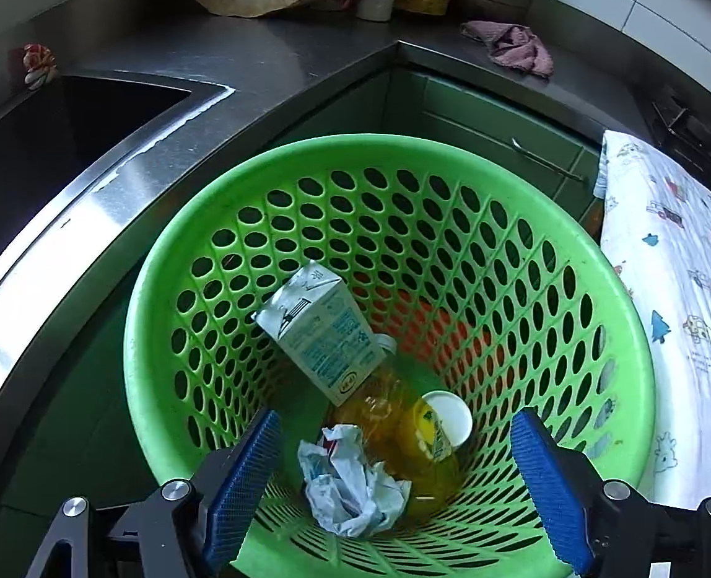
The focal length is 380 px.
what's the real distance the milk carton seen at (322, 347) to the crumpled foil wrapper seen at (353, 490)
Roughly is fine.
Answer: 11cm
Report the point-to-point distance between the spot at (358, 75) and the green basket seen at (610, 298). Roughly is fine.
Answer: 40cm
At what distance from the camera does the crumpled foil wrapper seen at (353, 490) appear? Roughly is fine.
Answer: 22cm
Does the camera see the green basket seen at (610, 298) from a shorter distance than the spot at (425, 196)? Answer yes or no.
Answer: yes
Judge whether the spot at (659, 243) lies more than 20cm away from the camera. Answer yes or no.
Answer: yes
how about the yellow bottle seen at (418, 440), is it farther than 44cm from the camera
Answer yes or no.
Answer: no
